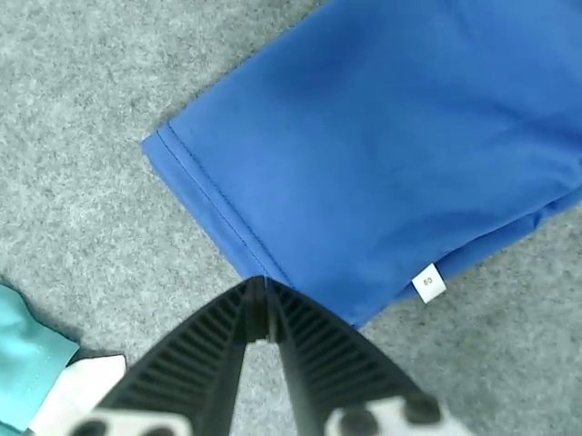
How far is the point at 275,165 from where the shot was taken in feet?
0.711

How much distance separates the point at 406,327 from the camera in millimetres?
231

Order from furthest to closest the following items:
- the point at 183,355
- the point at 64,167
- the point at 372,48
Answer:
the point at 64,167
the point at 372,48
the point at 183,355

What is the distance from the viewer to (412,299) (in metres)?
0.229

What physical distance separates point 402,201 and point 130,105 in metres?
0.151

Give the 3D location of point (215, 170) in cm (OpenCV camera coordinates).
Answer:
(-4.0, -2.6, 21.9)

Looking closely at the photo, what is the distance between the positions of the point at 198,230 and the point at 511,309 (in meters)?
0.178

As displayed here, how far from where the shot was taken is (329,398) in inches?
3.29

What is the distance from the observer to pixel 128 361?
245 millimetres

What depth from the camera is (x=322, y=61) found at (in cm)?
20.4

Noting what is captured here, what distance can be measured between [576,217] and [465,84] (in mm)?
93

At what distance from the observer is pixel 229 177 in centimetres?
21.9

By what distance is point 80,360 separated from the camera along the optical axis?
0.804 ft

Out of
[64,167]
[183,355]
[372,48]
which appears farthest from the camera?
[64,167]

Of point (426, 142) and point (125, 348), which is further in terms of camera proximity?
point (125, 348)

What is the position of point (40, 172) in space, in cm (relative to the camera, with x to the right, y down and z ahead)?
(-13.6, -2.6, 22.6)

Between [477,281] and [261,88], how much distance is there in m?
0.155

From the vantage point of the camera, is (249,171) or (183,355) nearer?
(183,355)

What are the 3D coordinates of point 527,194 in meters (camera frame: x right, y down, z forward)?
(0.121, -0.012, 0.210)

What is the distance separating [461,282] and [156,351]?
181 millimetres

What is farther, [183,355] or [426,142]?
[426,142]

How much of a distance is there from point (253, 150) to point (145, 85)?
2.52 inches

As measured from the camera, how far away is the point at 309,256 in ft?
0.737
